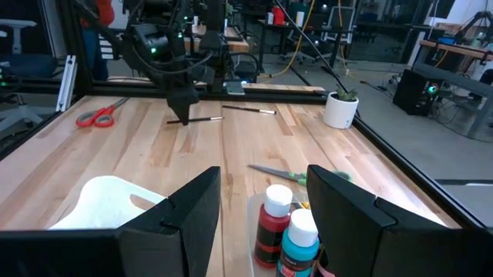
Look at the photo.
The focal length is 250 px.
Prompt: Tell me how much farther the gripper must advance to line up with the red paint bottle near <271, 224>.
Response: 10.6 cm

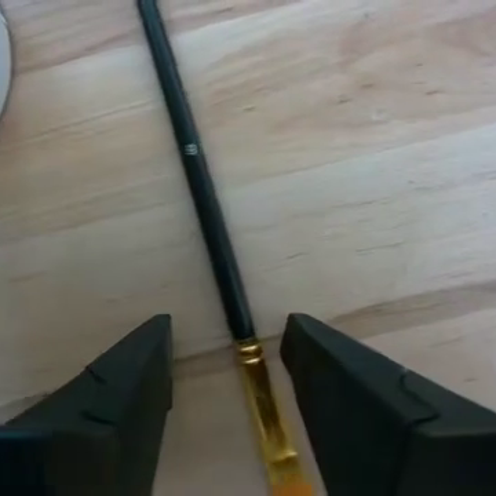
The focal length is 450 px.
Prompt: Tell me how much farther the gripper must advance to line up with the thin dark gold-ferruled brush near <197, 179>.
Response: 2.2 cm

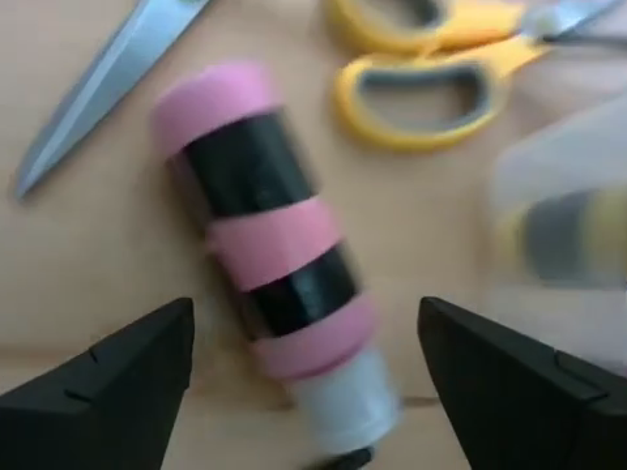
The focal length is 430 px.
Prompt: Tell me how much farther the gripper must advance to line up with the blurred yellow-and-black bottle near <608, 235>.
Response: 2.2 cm

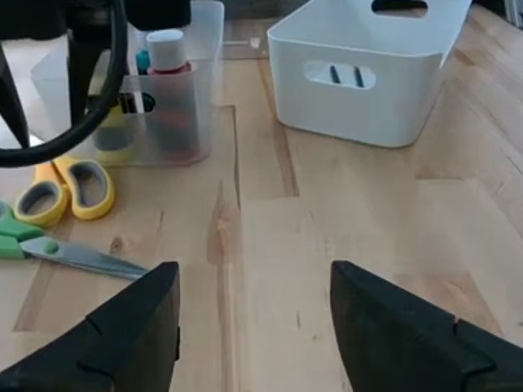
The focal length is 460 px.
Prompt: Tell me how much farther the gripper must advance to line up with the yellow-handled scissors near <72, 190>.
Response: 23.2 cm

